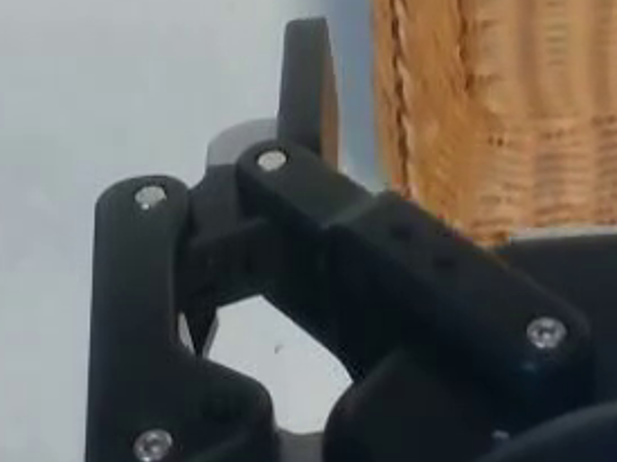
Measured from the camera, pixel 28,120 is 57.0 cm away.
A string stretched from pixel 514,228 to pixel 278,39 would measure 11.9 cm.
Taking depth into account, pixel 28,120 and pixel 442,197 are 17.4 cm apart.
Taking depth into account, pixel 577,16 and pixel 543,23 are 1.3 cm apart.
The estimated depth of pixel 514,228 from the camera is 53.6 cm.
